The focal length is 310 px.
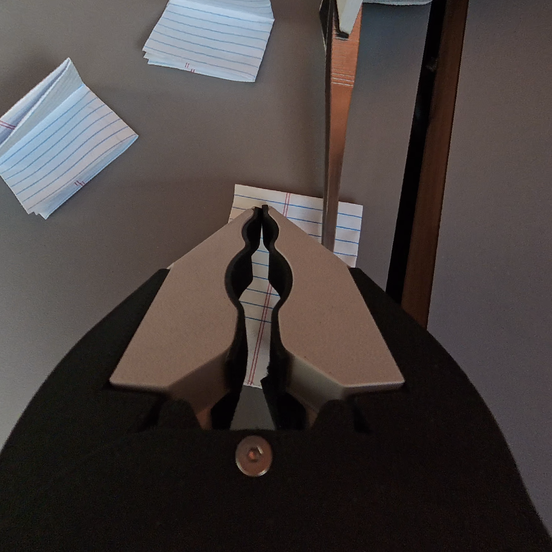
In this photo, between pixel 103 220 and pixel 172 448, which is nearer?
pixel 172 448

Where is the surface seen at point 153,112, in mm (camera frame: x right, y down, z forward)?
(-68, -91, 157)

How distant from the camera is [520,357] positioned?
0.488 ft

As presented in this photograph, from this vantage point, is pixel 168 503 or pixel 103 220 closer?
pixel 168 503

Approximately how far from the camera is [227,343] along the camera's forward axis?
0.075m

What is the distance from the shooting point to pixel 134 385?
0.067 metres

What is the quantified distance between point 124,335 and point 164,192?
9.9cm

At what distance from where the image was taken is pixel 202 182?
0.154 meters

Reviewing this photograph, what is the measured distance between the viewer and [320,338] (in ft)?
0.252

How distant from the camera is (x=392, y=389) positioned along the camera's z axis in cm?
6.8

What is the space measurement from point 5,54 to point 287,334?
229 millimetres

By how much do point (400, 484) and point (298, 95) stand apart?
0.559 ft

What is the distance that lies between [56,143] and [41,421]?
0.494 feet

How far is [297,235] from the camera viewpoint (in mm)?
112

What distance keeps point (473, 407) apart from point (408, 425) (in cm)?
1.4

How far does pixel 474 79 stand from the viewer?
0.535ft

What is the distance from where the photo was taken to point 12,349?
143 mm

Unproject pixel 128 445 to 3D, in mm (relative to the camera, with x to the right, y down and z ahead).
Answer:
(-25, 27, 54)

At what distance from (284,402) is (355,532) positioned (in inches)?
3.87

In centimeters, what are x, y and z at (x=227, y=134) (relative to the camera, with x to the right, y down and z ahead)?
(-2.7, -7.7, 15.7)
